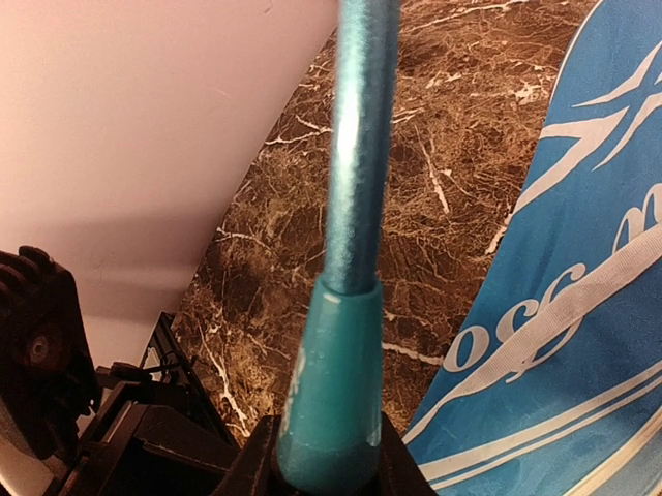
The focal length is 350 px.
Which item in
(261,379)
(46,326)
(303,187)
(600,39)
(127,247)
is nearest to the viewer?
(46,326)

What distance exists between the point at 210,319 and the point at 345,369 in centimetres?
46.4

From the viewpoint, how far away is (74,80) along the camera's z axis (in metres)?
0.398

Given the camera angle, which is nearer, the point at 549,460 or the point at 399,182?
the point at 549,460

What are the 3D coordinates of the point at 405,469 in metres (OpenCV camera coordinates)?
(0.018, 0.047, 0.064)

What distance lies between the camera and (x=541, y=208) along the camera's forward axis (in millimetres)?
209

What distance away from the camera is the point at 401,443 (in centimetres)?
7.4

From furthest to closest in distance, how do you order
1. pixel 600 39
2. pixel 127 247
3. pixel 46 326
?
pixel 127 247 → pixel 600 39 → pixel 46 326

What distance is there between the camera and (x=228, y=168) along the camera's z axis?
59.6 cm

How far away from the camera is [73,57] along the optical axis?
0.384 metres

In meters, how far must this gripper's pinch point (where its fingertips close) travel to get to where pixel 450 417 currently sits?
0.136

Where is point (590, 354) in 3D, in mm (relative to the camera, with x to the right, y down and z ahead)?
(148, 59, 151)

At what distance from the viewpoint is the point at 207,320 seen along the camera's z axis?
48.5 centimetres

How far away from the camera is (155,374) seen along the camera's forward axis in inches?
20.43

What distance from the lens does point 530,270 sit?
0.662ft

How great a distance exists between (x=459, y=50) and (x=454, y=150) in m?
0.146

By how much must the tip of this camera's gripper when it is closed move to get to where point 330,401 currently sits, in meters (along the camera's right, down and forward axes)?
(0.001, -0.027, -0.039)

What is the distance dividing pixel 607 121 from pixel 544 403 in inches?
7.70

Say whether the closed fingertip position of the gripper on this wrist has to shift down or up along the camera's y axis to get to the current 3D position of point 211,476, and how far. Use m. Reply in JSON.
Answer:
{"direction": "down", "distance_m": 0.027}

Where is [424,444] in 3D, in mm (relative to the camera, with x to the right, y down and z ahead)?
(64, 122, 191)

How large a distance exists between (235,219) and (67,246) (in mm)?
285

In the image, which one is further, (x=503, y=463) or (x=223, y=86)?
(x=223, y=86)

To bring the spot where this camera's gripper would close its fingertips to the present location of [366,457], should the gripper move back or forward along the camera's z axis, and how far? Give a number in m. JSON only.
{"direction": "back", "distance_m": 0.035}

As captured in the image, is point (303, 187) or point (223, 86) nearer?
point (303, 187)

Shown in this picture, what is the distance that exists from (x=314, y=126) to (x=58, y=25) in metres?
0.430

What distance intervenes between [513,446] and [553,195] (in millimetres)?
165

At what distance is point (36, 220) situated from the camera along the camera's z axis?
426 millimetres
